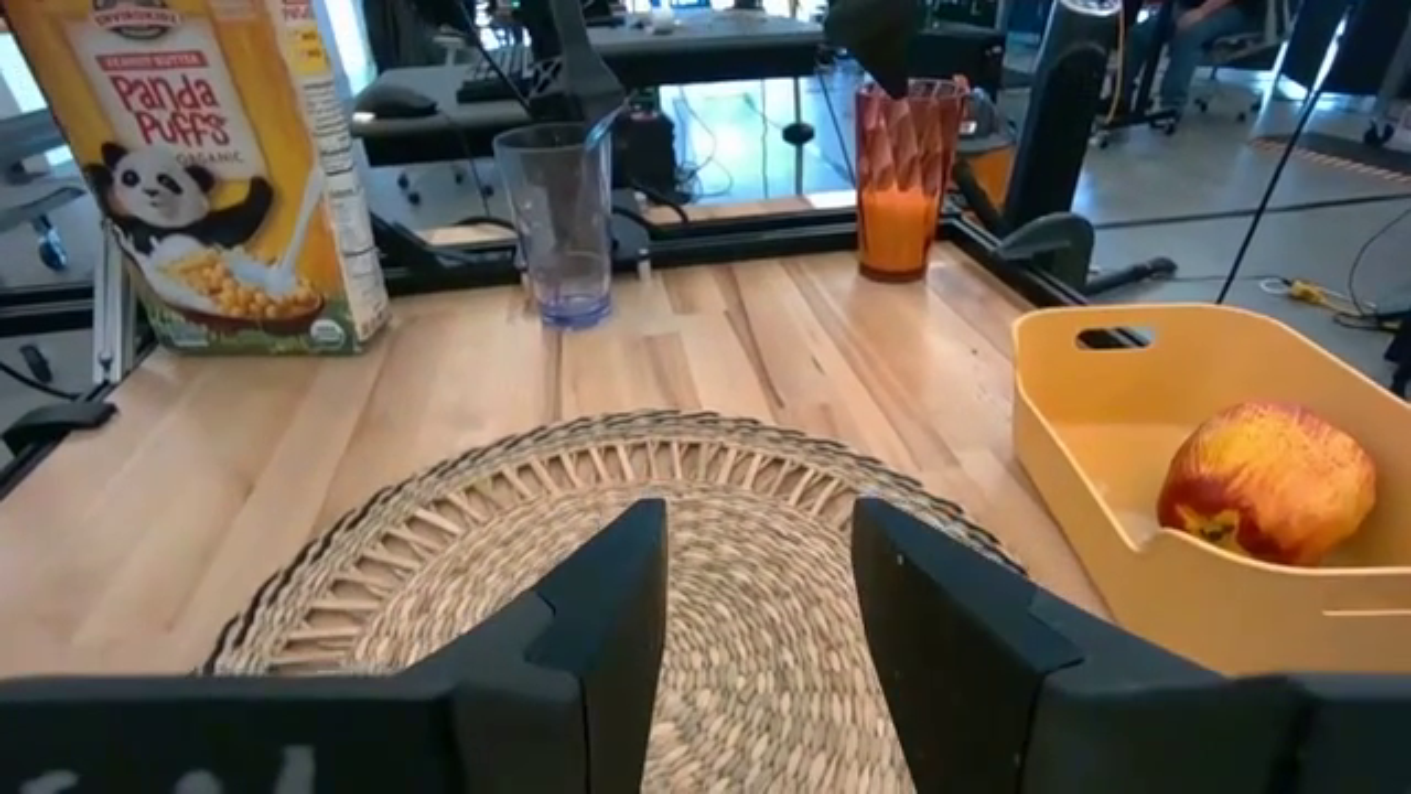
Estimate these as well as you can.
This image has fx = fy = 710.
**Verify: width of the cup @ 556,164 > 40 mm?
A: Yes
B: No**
A

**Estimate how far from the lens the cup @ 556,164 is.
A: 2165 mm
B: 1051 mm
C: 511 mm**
C

